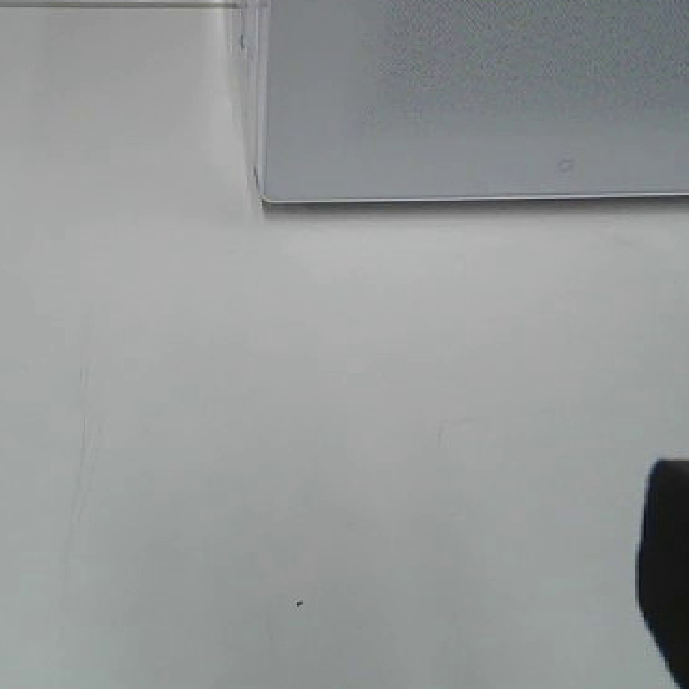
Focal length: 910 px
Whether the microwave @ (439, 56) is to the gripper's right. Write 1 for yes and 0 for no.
1
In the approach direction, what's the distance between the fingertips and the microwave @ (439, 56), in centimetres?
37.5
